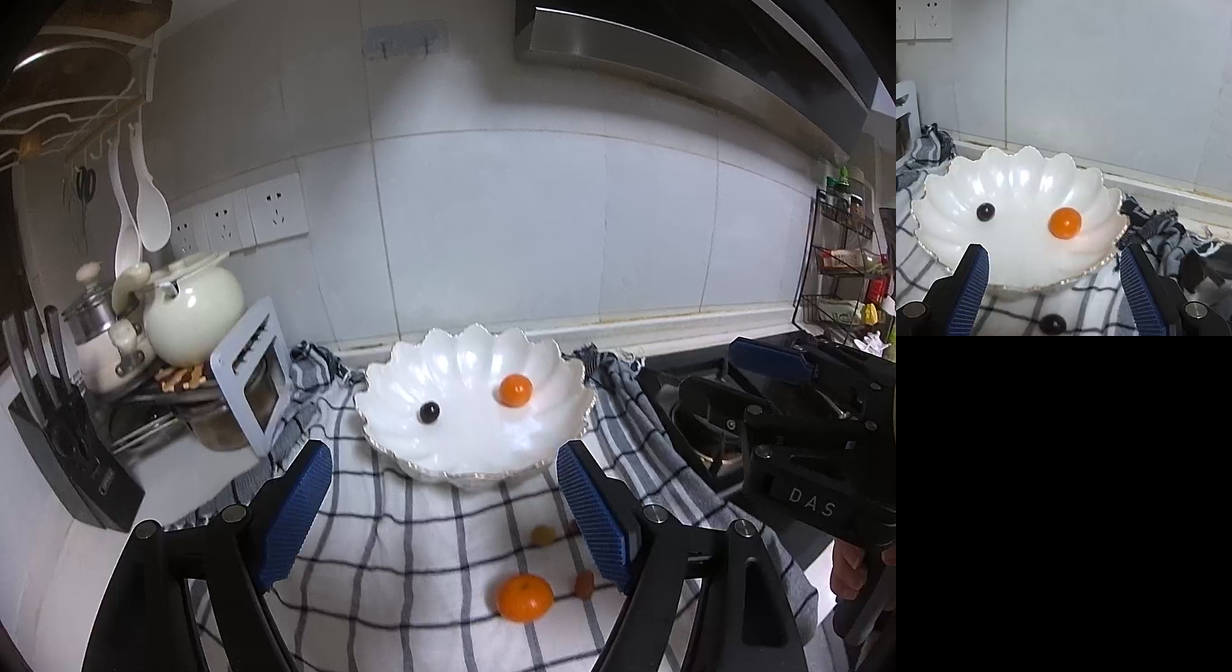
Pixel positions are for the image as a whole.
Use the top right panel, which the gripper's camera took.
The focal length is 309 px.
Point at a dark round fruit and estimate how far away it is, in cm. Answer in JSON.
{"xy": [985, 211], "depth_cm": 43.8}
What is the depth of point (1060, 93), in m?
0.481
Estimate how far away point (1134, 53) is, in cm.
41.2
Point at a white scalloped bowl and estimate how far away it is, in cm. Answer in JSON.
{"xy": [960, 219], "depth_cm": 43.5}
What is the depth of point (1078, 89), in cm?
46.8
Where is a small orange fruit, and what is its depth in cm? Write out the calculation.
Location: (1065, 222)
Opposite edges: (1048, 222), (1082, 224)
Apparent size = √((1082 - 1048)² + (224 - 222)²) = 34 px
True size ≈ 4.7 cm
Depth = focal length × true size / apparent size = 309 × 4.7 / 34 = 42.7 cm
